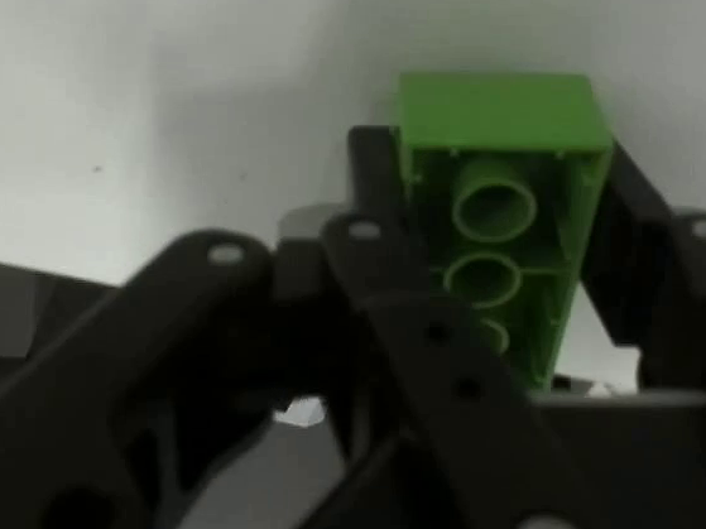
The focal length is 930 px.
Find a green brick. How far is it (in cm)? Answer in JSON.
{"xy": [502, 133], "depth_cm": 14.4}
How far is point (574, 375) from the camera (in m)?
0.207
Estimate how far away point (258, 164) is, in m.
0.185
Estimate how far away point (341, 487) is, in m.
0.085
